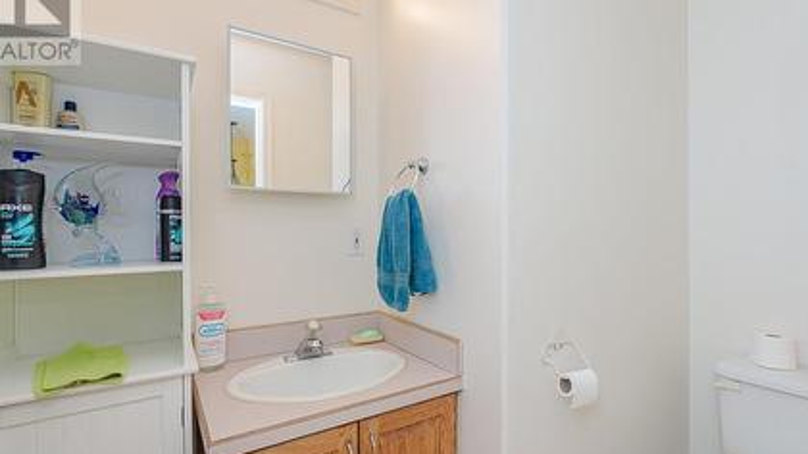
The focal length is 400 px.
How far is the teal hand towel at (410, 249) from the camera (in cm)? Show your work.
Endpoints: (387, 197), (409, 304)
True span ≈ 35.9 cm
Apparent span = √((409 − 387)² + (304 − 197)²) = 109 px
Distance = focal length × true span ÷ apparent span = 400 × 35.9 ÷ 109 = 131.7 cm
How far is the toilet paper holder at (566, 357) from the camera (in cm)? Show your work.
Endpoints: (541, 361), (589, 361)
True span ≈ 14.2 cm
Apparent span = 589 − 541 = 48 px
Distance = focal length × true span ÷ apparent span = 400 × 14.2 ÷ 48 = 118.3 cm
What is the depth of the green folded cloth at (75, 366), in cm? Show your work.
Endpoints: (33, 377), (128, 358)
True span ≈ 23.5 cm
Apparent span = √((128 − 33)² + (377 − 358)²) = 97 px
Distance = focal length × true span ÷ apparent span = 400 × 23.5 ÷ 97 = 96.9 cm
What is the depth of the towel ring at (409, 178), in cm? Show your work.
Endpoints: (388, 195), (429, 161)
True span ≈ 18.8 cm
Apparent span = √((429 − 388)² + (195 − 161)²) = 53 px
Distance = focal length × true span ÷ apparent span = 400 × 18.8 ÷ 53 = 141.9 cm
